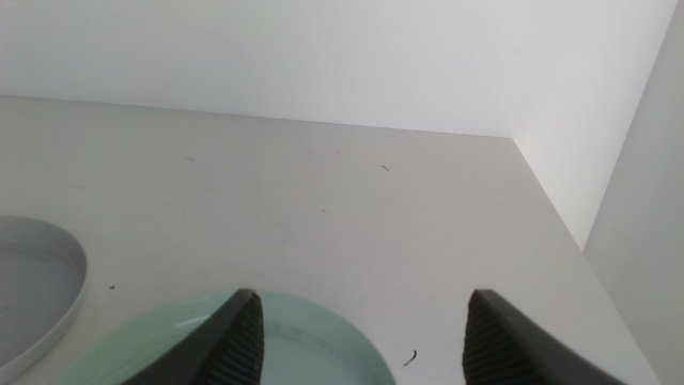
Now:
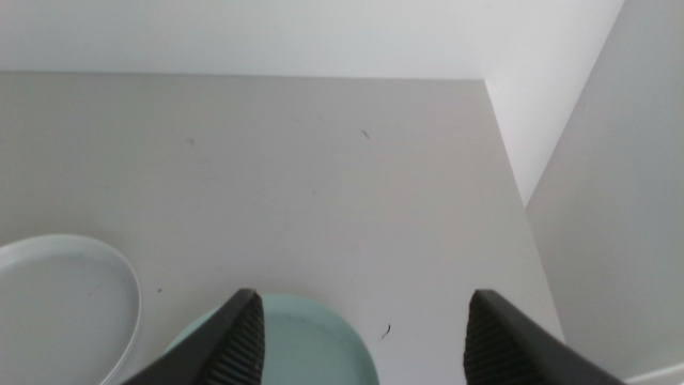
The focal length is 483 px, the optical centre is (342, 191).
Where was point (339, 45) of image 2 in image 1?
[361, 89]
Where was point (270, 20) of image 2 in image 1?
[293, 56]
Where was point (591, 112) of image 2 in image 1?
[634, 180]
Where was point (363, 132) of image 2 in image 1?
[383, 167]
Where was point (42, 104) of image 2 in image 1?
[38, 120]
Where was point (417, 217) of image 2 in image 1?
[447, 242]
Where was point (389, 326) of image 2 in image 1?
[415, 352]
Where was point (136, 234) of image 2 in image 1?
[102, 231]
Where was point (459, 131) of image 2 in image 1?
[490, 174]
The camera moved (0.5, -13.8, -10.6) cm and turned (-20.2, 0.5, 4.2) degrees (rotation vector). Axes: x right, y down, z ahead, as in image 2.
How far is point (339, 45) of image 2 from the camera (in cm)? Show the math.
Match in image 1: (361, 89)
Lens distortion: small
With the camera's turn undone = (361, 89) rotated by (20.2, -0.5, -4.2) degrees = (344, -113)
Disparity in y = -113 − 45 = -158 px
Pixels from centre = -113 − 191 = -304 px
Depth = (focal length × move down − pixels from centre × move ahead) / disparity = (483 × (-13.8) − (-304) × (-10.6)) / (-158) = (-6665.4 − 3222.4) / (-158) = -9887.8 / (-158) = 62.6 cm
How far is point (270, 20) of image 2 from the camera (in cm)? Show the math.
Match in image 1: (293, 56)
Lens distortion: small
With the camera's turn undone = (293, 56) rotated by (20.2, -0.5, -4.2) degrees = (261, -152)
Disparity in y = -152 − 20 = -172 px
Pixels from centre = -152 − 191 = -343 px
Depth = (focal length × move down − pixels from centre × move ahead) / disparity = (483 × (-13.8) − (-343) × (-10.6)) / (-172) = (-6665.4 − 3635.8) / (-172) = -10301.2 / (-172) = 59.9 cm
